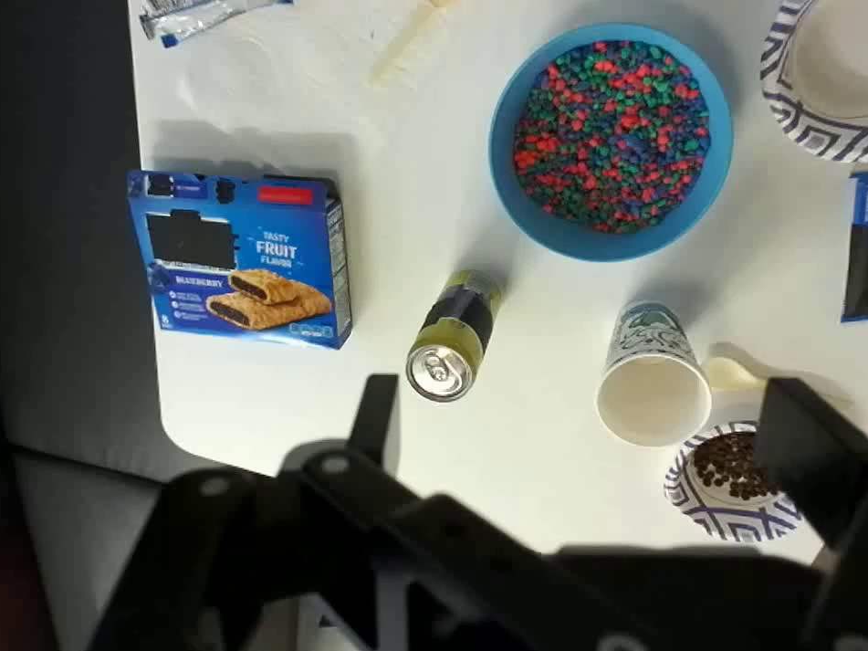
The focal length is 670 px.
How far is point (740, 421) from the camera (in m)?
0.633
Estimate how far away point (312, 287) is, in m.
0.637
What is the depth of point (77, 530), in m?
1.603
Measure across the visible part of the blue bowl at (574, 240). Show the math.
Real span ~ 17.5 cm
Opposite edges: (490, 142), (732, 142)
Apparent span = 732 - 490 = 242 px
